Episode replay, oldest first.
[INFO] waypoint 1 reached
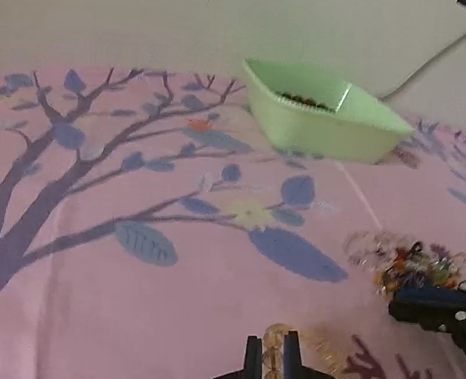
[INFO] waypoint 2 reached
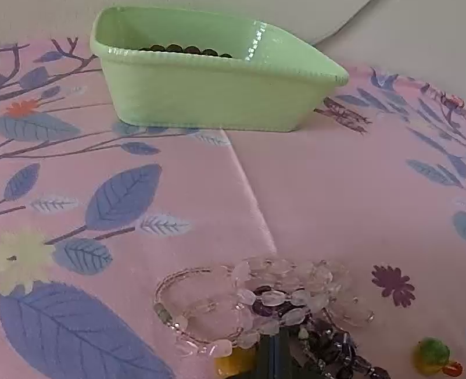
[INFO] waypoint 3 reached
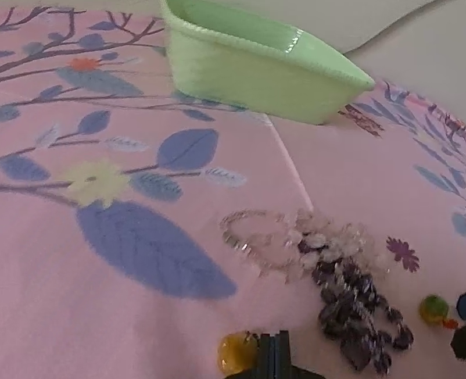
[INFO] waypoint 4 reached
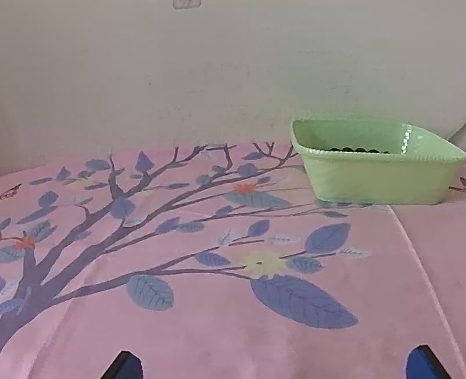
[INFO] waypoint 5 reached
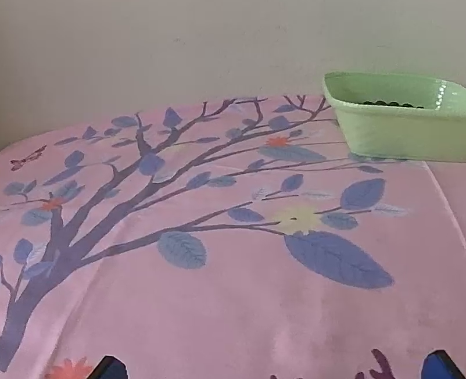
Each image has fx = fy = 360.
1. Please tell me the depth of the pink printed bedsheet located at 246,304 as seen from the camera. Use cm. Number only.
18.3
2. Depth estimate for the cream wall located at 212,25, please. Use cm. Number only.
41.9
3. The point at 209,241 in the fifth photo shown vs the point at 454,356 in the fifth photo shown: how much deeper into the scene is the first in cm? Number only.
10.1
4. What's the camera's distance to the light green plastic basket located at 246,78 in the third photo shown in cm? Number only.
24.0
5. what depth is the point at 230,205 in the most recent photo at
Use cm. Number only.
26.5
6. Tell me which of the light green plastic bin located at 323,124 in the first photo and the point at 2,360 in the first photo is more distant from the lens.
light green plastic bin located at 323,124 in the first photo
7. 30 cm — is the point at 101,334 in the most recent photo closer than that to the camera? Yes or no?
Yes
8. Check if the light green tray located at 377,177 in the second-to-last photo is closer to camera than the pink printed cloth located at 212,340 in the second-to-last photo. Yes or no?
No
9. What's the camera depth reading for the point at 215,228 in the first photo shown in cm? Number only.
23.3
